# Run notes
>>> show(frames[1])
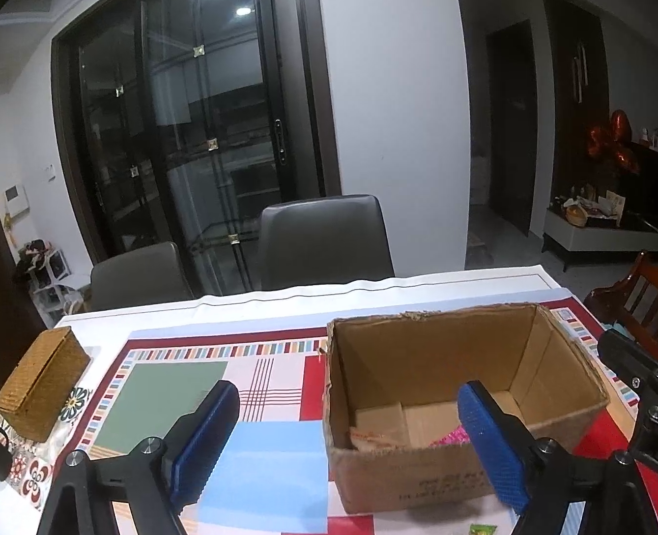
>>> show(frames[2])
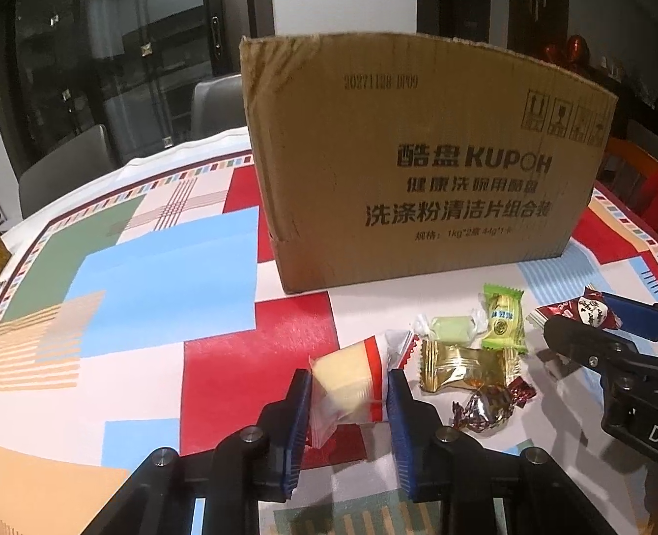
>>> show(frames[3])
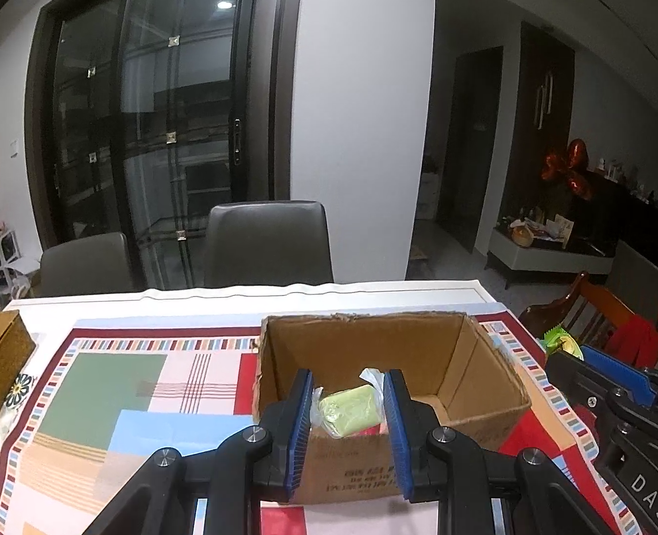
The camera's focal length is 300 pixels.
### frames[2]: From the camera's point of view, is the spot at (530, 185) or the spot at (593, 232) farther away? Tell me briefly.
The spot at (593, 232) lies farther out.

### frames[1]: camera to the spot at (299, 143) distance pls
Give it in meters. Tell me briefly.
About 1.28 meters.

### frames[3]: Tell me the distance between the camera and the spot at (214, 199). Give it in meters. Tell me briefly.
I'd estimate 1.38 meters.

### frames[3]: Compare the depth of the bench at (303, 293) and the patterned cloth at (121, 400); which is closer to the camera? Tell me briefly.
Looks like the patterned cloth.

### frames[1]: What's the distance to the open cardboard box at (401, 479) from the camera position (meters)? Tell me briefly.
Close to 0.18 meters.

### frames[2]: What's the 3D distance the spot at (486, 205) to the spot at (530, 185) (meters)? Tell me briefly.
Roughly 0.03 meters in a straight line.

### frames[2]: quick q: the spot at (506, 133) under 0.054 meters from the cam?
no

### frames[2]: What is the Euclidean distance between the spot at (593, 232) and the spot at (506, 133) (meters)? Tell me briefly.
0.22 meters or so.

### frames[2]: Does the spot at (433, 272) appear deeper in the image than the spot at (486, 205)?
yes

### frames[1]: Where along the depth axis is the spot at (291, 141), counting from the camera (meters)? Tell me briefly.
1.28 meters from the camera.

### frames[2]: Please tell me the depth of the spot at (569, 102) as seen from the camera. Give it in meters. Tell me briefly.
I'd say 0.11 meters.

